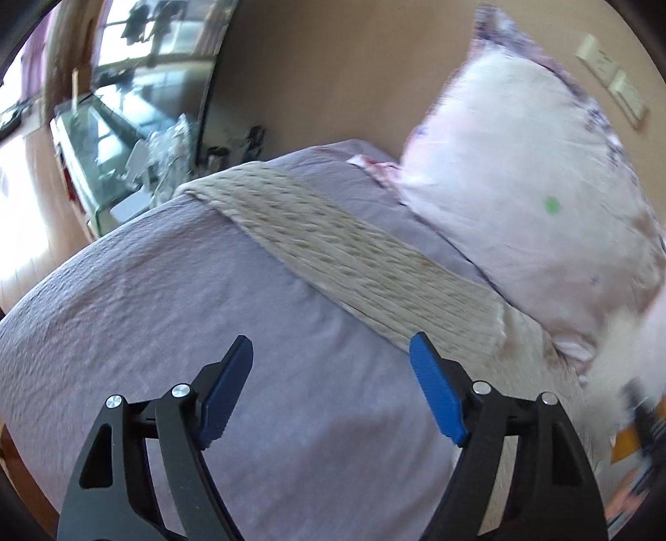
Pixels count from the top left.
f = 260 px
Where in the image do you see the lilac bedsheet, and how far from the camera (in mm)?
(166, 316), 127 mm
